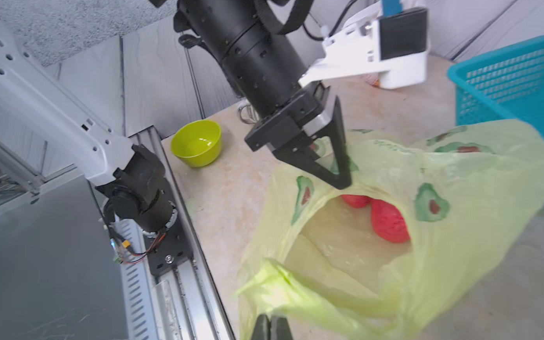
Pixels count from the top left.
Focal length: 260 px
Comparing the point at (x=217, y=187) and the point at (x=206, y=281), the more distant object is the point at (x=217, y=187).
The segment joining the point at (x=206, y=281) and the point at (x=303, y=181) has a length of 228 millimetres.
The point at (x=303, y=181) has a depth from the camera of 284 millimetres.
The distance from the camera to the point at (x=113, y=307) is 398 millimetres.
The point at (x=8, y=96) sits 278 millimetres from the camera.
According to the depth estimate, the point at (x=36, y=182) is 590 millimetres from the camera.
